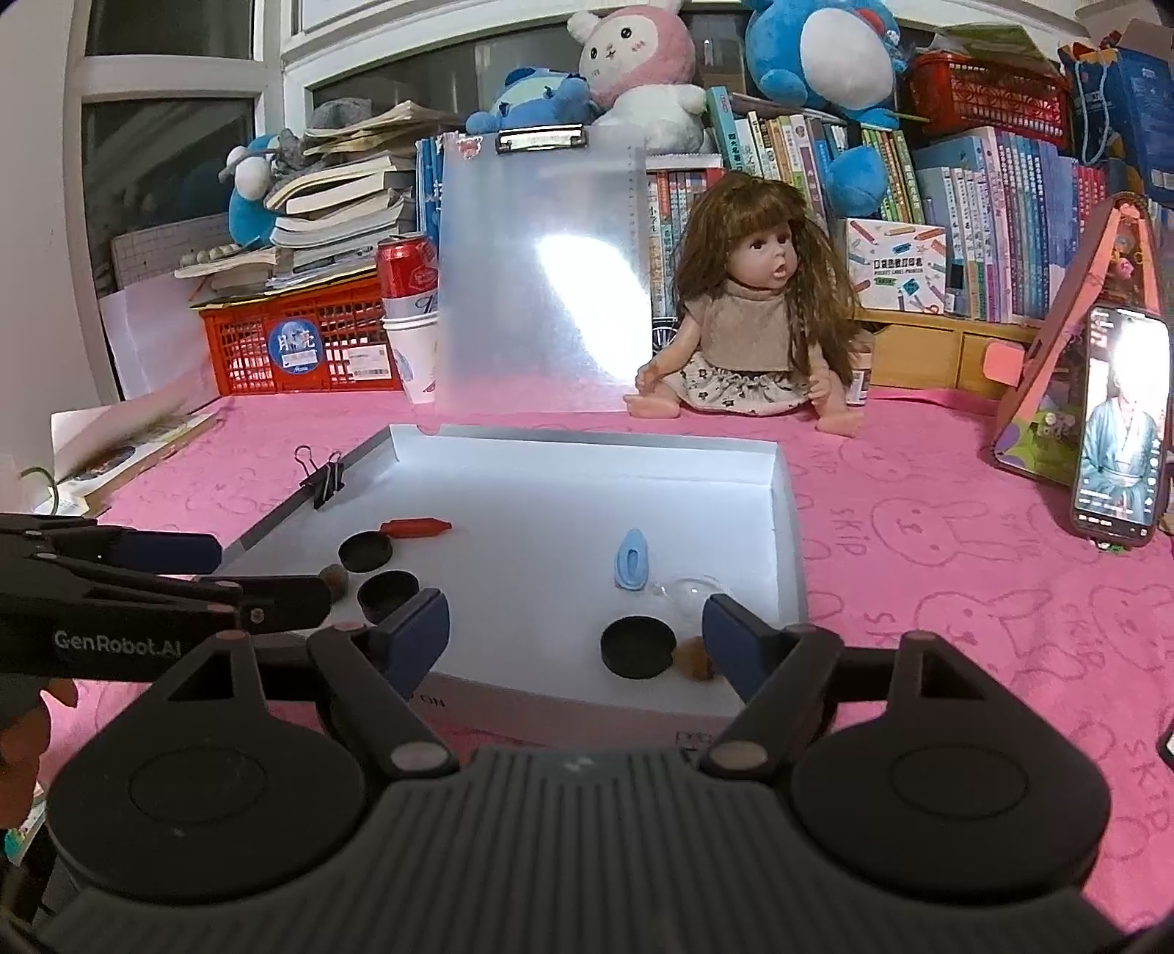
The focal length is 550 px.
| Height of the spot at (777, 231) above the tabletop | 16.9cm |
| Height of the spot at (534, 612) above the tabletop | 0.0cm |
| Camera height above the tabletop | 18.1cm |
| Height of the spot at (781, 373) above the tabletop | 3.4cm |
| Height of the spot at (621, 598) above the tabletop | 0.0cm |
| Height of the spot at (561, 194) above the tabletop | 20.7cm |
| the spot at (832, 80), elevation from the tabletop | 35.4cm |
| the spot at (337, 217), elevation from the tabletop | 21.9cm |
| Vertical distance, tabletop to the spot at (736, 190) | 20.5cm |
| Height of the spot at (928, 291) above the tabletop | 11.8cm |
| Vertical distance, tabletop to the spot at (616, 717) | 2.8cm |
